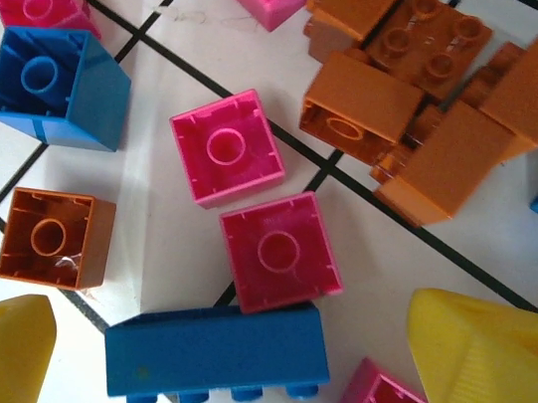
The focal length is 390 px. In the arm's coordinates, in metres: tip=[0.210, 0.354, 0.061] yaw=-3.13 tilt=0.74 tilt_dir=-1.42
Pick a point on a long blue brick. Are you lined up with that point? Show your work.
Long blue brick: pixel (214, 356)
Going straight down, the gripper lands at: (238, 306)
Error right in the picture ≈ -0.007 m
Error up in the picture ≈ -0.013 m
Picture right, in the arm's axes = (cos(yaw), sin(yaw)) = (cos(-3.13), sin(-3.13)) = (-1.000, -0.012)
Picture up, in the arm's axes = (-sin(yaw), cos(yaw)) = (0.012, -1.000)
Move = error right × picture right + error up × picture up = -0.007 × (-1.000, -0.012) + (-0.013) × (0.012, -1.000) = (0.007, 0.013) m
Target = tip + move = (0.210, 0.354) + (0.007, 0.013) = (0.217, 0.367) m
Length of the move = √(0.007² + 0.013²) = 0.015 m
Lined up (within 0.02 m)? 0.015 < 0.02, so yes
